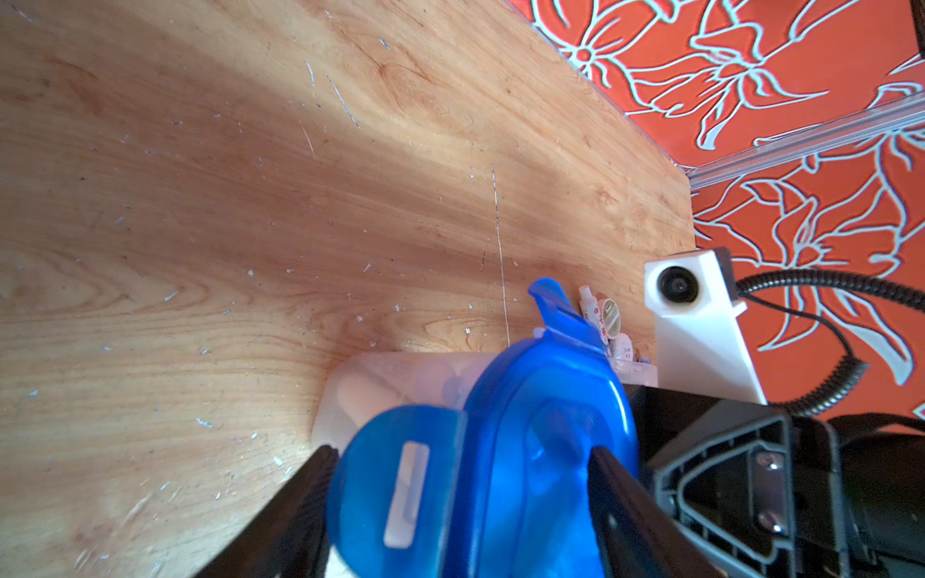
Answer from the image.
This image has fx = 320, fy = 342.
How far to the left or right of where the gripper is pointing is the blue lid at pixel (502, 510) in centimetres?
The sideways correction needed to align the end effector with the blue lid at pixel (502, 510) is 0.9 cm to the right.

